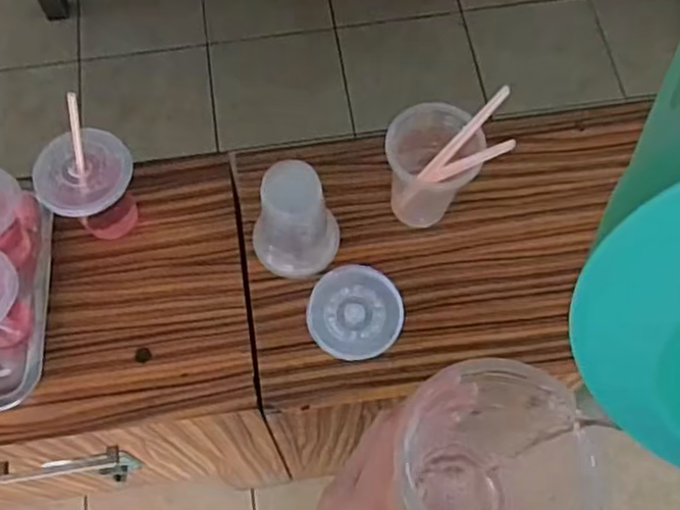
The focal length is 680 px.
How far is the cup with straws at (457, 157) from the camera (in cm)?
65.8
